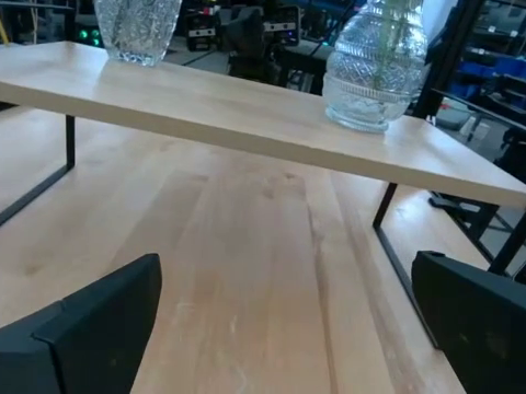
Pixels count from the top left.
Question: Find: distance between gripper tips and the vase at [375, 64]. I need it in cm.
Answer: 21.7

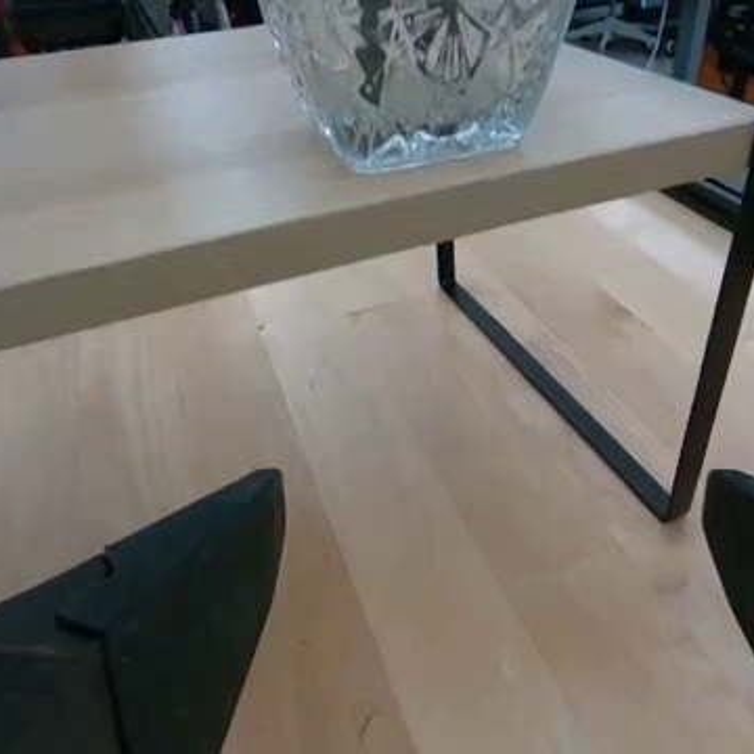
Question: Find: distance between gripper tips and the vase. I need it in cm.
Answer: 8.2

